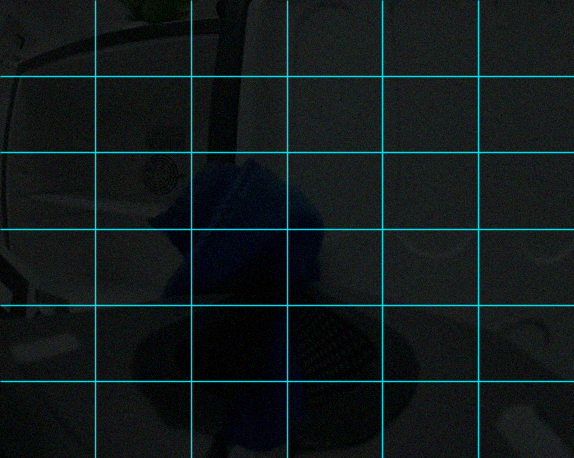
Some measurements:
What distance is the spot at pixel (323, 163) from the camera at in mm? 119
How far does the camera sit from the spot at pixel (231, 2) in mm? 106
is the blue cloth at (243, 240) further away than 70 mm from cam yes
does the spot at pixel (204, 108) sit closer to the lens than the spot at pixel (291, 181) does no
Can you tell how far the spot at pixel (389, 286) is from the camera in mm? 116
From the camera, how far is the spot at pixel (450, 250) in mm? 98
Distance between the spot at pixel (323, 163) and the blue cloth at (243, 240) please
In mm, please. 62
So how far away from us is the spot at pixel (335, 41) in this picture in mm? 97
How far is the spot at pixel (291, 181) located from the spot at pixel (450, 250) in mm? 94
